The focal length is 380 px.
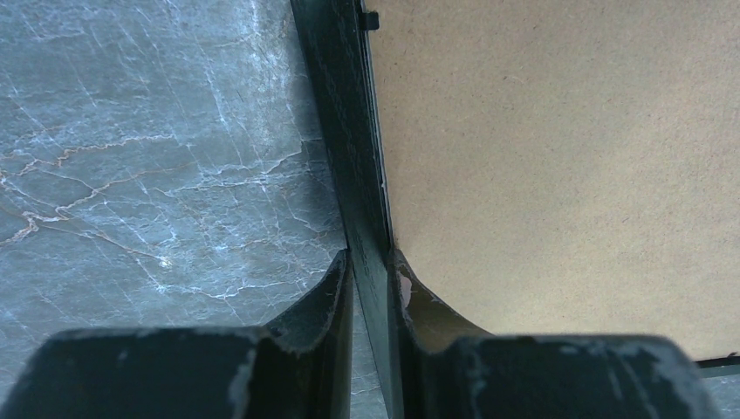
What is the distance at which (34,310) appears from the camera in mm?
169

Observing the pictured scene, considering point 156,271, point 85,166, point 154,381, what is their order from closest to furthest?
point 154,381 < point 85,166 < point 156,271

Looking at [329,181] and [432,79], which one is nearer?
[432,79]

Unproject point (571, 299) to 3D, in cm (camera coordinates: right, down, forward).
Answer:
(9.5, 4.3, 18.2)

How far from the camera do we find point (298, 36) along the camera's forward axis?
106mm

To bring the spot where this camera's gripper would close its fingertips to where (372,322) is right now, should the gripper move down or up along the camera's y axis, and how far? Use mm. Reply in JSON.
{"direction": "down", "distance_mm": 35}

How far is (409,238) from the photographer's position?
5.98 inches

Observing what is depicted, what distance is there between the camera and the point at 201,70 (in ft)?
0.360

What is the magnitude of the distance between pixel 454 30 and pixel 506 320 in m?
0.142

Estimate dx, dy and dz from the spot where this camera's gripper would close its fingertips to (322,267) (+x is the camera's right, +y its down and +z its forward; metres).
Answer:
(-0.022, 0.006, 0.017)

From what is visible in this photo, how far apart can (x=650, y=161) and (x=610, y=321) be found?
0.098 m

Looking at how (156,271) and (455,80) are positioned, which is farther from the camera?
(156,271)

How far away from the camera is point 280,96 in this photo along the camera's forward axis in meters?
0.117

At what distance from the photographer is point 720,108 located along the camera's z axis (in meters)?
0.124

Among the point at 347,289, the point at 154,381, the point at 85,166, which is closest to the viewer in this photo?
the point at 154,381

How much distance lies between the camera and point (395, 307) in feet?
0.294

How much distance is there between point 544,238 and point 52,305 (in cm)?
21.9

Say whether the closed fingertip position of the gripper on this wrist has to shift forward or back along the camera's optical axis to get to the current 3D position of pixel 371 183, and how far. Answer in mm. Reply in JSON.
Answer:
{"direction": "back", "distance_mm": 18}

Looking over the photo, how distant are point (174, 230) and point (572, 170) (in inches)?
5.95

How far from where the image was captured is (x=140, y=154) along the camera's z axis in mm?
125

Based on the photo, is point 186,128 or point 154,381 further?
point 186,128

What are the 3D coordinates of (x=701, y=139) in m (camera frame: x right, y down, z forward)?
(0.114, -0.025, 0.131)

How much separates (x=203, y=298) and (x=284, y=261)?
0.046 m

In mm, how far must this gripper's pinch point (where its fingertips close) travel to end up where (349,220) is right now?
18

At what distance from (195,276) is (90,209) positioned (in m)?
0.047

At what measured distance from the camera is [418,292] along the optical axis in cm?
9.7

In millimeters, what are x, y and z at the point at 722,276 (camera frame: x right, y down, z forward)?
(165, 31, 178)
